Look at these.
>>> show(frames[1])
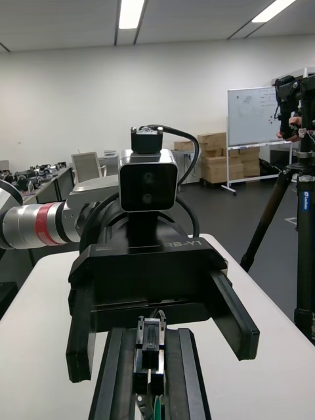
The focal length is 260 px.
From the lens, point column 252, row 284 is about 74.6 cm away.
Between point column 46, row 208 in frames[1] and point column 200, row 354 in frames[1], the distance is 42.2 cm.
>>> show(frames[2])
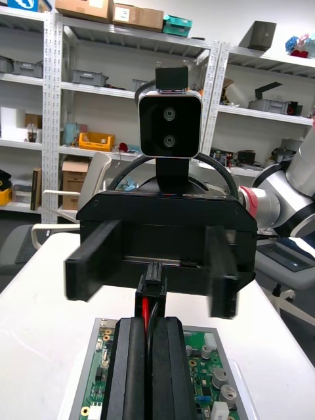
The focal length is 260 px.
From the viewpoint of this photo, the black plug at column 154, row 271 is 12.7 cm away.
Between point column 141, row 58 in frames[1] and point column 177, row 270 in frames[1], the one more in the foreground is point column 177, row 270 in frames[1].
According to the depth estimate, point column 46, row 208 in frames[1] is 38.0 cm from the camera.
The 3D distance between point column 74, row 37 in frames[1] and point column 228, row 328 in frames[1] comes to 498.3 cm.
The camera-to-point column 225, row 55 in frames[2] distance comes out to 234.6 cm.
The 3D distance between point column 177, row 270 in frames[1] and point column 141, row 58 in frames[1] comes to 514.4 cm.
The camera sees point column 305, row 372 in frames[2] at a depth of 53.3 cm.
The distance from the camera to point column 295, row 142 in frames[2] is 275.0 cm.
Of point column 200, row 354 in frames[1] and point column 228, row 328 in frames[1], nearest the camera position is point column 228, row 328 in frames[1].
